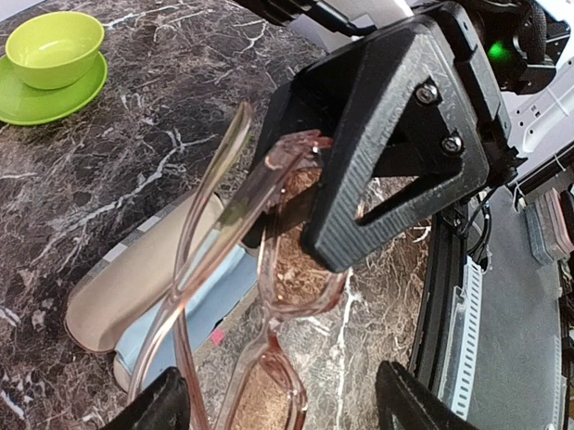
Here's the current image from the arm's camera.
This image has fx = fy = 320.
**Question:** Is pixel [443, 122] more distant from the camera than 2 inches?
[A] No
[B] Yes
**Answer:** [B] Yes

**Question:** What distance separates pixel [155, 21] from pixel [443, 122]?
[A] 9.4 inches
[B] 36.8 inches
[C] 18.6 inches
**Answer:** [C] 18.6 inches

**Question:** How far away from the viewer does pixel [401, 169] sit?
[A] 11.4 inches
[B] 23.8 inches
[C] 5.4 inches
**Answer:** [C] 5.4 inches

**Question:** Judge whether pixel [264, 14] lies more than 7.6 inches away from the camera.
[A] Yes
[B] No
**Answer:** [B] No

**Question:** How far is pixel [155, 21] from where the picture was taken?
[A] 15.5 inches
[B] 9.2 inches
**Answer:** [A] 15.5 inches

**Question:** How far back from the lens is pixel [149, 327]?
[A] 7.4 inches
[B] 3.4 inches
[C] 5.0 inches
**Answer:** [A] 7.4 inches

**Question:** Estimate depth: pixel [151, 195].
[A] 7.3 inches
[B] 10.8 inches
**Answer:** [B] 10.8 inches

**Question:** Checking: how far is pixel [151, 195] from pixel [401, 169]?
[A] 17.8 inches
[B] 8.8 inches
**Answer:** [B] 8.8 inches

